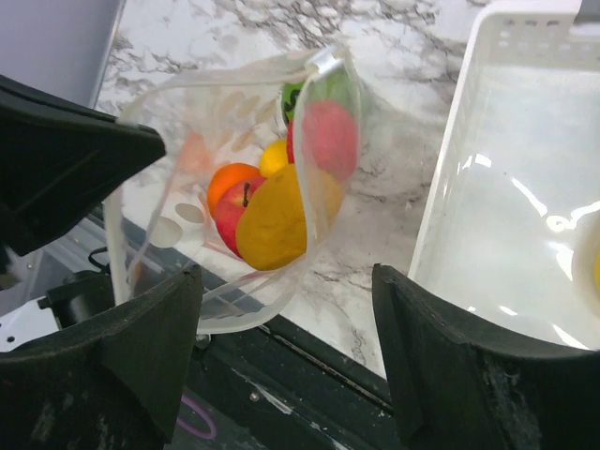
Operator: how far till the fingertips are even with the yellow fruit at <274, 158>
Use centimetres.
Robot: Approximately 19 cm.
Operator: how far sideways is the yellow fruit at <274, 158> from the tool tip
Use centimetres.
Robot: 2 cm to the left.
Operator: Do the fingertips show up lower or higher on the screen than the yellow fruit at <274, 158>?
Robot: Lower.
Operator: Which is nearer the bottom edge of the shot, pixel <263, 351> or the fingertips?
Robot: Pixel <263, 351>.
